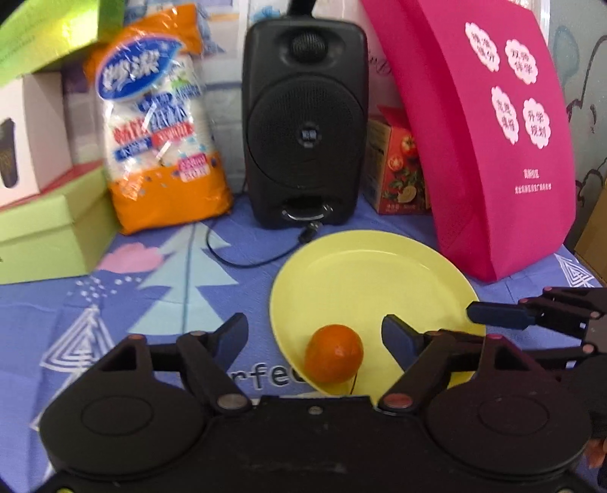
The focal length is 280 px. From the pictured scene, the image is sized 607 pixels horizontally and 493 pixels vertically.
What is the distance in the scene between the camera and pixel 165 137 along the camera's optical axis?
256 millimetres

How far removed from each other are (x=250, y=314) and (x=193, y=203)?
0.491ft

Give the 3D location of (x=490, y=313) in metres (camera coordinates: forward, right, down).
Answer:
(0.183, 0.136, 0.049)

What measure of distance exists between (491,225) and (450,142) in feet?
0.287

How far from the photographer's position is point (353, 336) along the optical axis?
0.177 meters

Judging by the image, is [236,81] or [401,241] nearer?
[401,241]

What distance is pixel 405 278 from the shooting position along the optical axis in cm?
26.2

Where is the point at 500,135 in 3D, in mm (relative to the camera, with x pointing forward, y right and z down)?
(237, 200, -123)

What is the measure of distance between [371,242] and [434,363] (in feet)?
0.697

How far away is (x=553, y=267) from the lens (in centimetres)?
29.2

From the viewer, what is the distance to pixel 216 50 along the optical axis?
277 millimetres

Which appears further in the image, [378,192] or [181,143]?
[378,192]

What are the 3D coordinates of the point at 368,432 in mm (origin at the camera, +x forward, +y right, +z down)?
(49, 12, 38)

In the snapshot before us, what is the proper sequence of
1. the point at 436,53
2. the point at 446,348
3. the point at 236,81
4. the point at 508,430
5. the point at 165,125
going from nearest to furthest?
1. the point at 508,430
2. the point at 446,348
3. the point at 436,53
4. the point at 165,125
5. the point at 236,81

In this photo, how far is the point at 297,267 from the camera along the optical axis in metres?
0.247

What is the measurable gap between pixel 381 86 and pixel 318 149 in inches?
7.53

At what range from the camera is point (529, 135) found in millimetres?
268

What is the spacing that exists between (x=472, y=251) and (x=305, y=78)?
226 mm

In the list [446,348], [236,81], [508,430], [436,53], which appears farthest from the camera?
[236,81]

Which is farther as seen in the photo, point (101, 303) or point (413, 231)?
point (413, 231)

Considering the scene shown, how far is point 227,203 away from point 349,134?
0.161 metres

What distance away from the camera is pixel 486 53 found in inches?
9.26

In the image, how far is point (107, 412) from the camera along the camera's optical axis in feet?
0.146
